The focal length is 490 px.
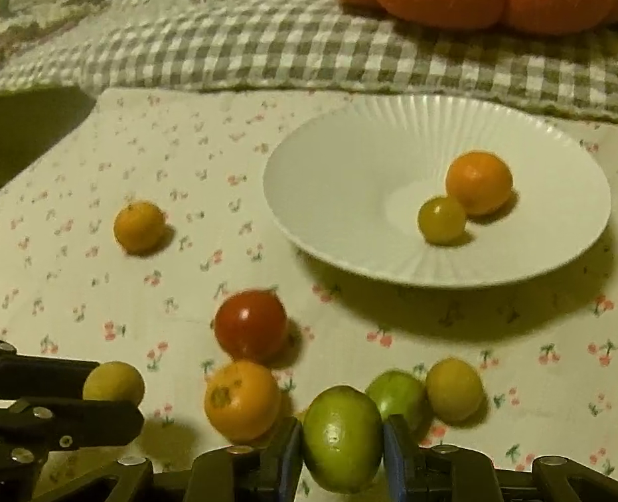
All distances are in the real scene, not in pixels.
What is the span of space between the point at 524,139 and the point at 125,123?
407 millimetres

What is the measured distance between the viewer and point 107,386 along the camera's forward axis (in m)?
0.179

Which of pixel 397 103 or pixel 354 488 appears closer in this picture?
pixel 354 488

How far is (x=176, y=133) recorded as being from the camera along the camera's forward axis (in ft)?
1.530

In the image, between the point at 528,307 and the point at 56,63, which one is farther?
the point at 56,63

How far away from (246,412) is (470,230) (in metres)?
0.176

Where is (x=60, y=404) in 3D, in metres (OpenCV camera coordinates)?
(-0.088, 0.051, 0.151)

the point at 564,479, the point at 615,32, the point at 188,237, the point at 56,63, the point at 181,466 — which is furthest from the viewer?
the point at 56,63

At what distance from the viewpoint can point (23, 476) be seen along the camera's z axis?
114mm

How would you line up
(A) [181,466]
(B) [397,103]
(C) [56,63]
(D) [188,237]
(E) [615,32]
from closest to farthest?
(A) [181,466]
(D) [188,237]
(B) [397,103]
(E) [615,32]
(C) [56,63]

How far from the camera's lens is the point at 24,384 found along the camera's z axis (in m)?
0.183

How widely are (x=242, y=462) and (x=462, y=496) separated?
4.5cm

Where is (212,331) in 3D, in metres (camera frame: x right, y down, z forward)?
(-0.052, 0.043, 0.262)

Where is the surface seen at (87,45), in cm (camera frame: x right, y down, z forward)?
(-32.6, -30.7, 63.3)

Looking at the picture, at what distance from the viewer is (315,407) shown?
13.3 centimetres

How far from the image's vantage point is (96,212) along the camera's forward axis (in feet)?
1.244

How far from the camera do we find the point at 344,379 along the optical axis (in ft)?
0.752

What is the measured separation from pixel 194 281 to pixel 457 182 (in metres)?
0.171

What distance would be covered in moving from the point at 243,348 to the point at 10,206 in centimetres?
33.3

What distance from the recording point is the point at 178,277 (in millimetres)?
304

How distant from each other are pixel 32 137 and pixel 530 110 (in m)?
0.736

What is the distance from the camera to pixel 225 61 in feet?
1.681

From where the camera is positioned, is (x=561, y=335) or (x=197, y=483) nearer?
(x=197, y=483)
